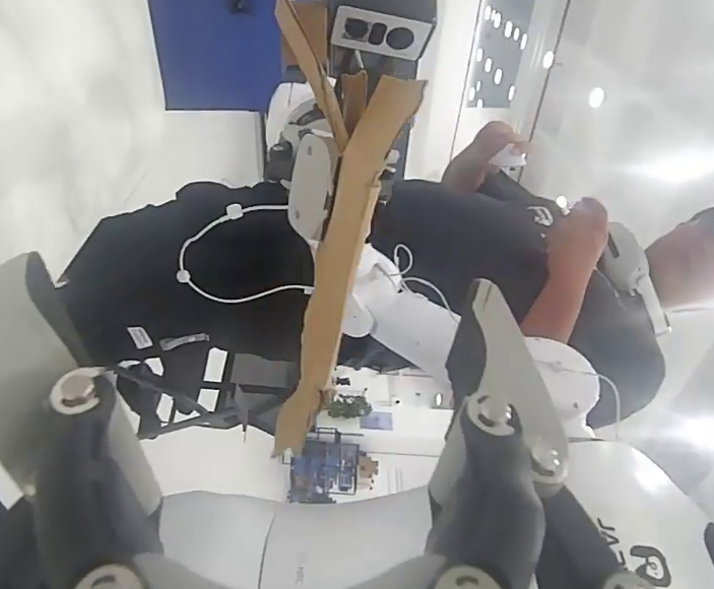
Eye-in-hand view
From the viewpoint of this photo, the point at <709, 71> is 4.62 meters away.
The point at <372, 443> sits 6.50 meters from the camera.
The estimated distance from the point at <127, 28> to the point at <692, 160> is 5.53 meters.
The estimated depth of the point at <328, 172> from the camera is 0.26 meters.
